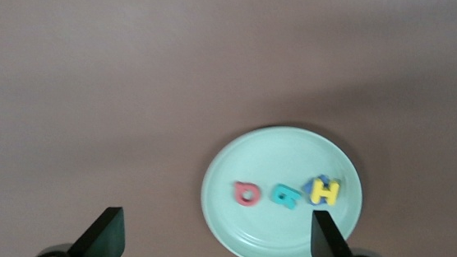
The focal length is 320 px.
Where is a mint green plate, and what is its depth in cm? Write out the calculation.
Location: (267, 233)
Opposite edges: (217, 238), (343, 153)
Size in pixels = √((343 − 217)² + (238 − 153)²) = 152 px
Physical size ≈ 19.7 cm
Distance from the camera = focal length × physical size ÷ size in pixels = 320 × 19.7 ÷ 152 = 41.5 cm
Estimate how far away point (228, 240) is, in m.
0.425
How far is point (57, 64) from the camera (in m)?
0.398
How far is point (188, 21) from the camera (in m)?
0.376
